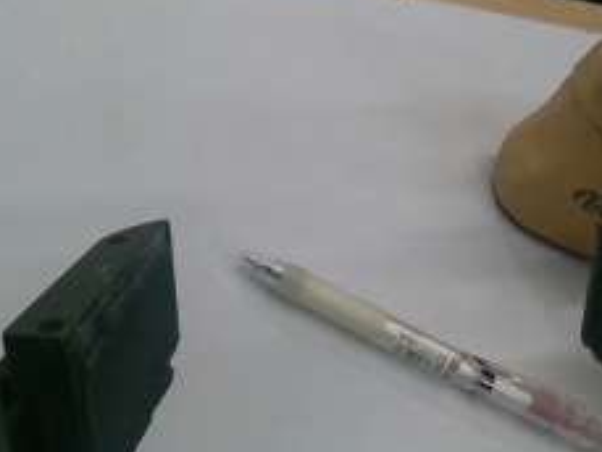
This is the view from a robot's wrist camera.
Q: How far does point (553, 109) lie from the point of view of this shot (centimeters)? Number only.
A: 25.3
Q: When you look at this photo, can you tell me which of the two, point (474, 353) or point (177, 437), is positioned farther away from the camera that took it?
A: point (474, 353)
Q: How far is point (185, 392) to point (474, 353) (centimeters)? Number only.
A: 10.8
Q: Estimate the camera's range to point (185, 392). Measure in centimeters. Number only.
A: 16.4
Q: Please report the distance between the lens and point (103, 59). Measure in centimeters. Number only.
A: 24.8
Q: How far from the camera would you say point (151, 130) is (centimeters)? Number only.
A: 23.0
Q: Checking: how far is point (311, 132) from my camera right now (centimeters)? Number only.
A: 26.4
